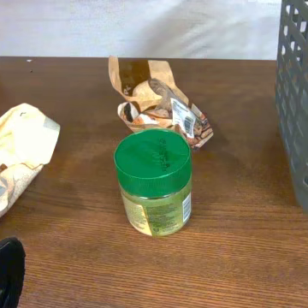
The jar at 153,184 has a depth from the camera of 22 centimetres.
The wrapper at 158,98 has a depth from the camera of 38 centimetres.
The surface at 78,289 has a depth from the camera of 24 centimetres.
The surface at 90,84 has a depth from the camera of 54 centimetres.
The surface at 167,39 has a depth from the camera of 58 centimetres.
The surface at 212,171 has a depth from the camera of 33 centimetres.
